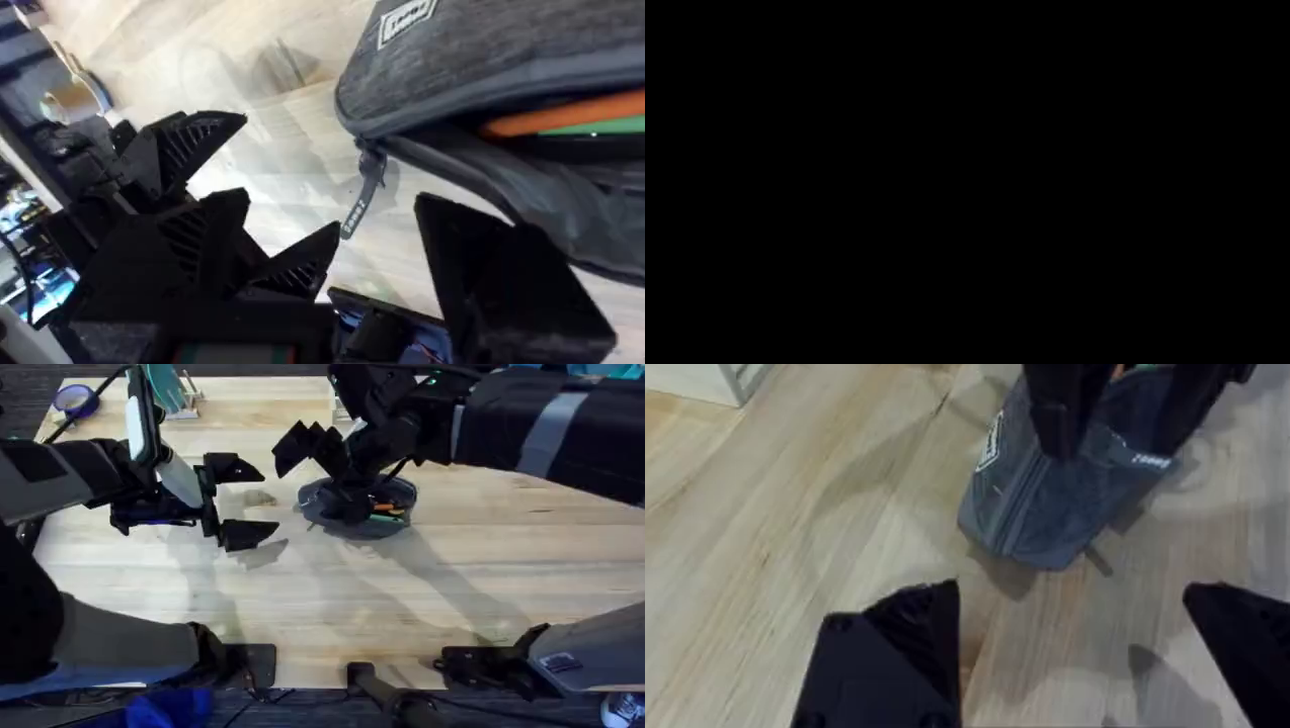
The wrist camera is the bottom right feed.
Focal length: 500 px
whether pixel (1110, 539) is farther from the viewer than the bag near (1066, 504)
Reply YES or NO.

YES

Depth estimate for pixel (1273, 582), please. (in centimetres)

About 29.9 centimetres from the camera.

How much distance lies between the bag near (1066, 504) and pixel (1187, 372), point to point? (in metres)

About 0.084 metres, straight-line.

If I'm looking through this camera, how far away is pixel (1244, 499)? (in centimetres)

Somewhere near 33.3 centimetres.

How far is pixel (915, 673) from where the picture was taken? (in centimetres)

Pixel (915, 673) sits about 15.0 centimetres away.

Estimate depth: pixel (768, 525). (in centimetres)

The camera is 32.1 centimetres from pixel (768, 525).

